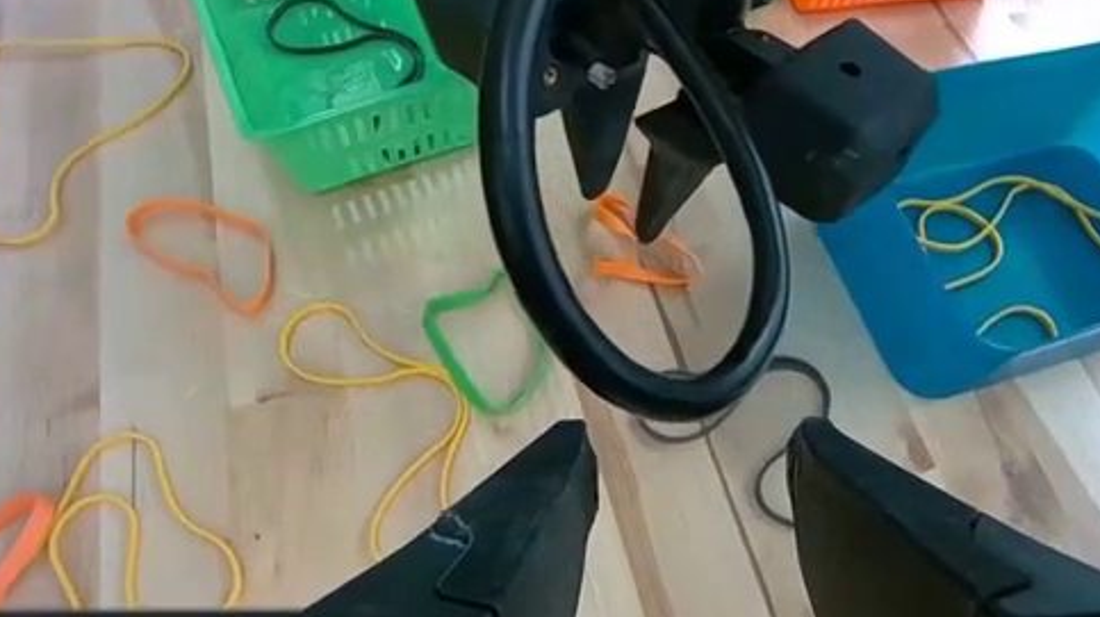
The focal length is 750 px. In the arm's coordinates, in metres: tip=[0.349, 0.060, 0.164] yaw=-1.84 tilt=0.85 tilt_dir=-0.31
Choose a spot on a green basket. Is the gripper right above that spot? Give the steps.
Green basket: pixel (345, 124)
Going straight down, the gripper lands at: (639, 615)
Gap right in the image ≈ -0.119 m
Gap up in the image ≈ 0.177 m
Image right, in the arm's axes = (cos(yaw), sin(yaw)) = (cos(-1.84), sin(-1.84)) = (-0.266, -0.964)
Image up, in the arm's axes = (-sin(yaw), cos(yaw)) = (0.964, -0.266)
Move = gap right × image right + gap up × image up = -0.119 × (-0.266, -0.964) + 0.177 × (0.964, -0.266) = (0.202, 0.068) m
New position = tip + move = (0.349, 0.060) + (0.202, 0.068) = (0.551, 0.128) m
Distance to move = √(0.202² + 0.068²) = 0.213 m
Lined up (within 0.02 m)? 0.213 ≥ 0.02, so no
